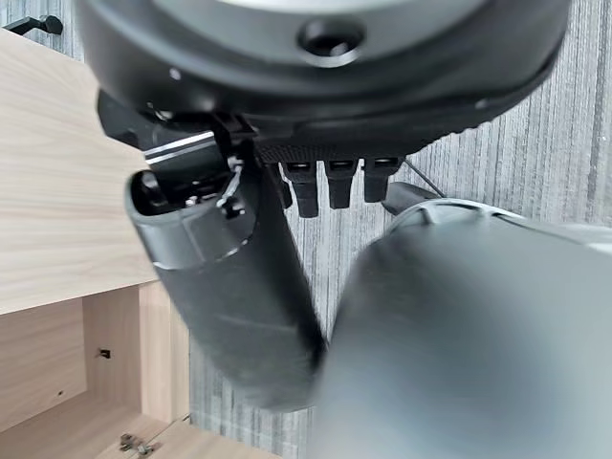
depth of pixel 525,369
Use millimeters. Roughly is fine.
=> 95
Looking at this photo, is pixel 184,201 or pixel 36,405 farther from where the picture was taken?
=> pixel 36,405
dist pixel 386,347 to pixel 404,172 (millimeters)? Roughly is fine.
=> 507
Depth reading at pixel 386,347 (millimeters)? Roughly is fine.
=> 103
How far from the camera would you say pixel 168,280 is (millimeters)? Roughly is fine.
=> 63
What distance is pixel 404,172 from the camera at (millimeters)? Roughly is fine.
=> 554
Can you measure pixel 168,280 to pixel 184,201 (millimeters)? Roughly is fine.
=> 18
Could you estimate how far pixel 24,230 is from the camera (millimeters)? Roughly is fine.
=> 438
